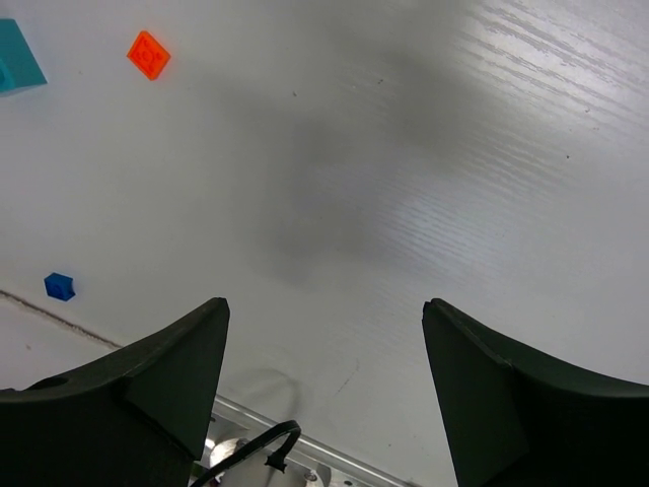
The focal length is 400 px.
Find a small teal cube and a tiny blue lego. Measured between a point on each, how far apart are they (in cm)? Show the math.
Small teal cube: at (21, 71), depth ~ 20.3 cm
Tiny blue lego: at (57, 283), depth ~ 28.3 cm
Gap across the image ~ 12.2 cm
Depth gap = 28.3 - 20.3 = 8.0 cm
Straight-line distance = sqrt(gap across the image**2 + depth gap**2) = sqrt(12.2**2 + 8.0**2) = 14.6 cm
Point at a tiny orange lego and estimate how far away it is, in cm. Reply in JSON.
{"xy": [147, 55], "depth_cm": 19.5}
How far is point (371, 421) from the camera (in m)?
0.288
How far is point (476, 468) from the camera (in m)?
0.098
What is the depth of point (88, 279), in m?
0.282
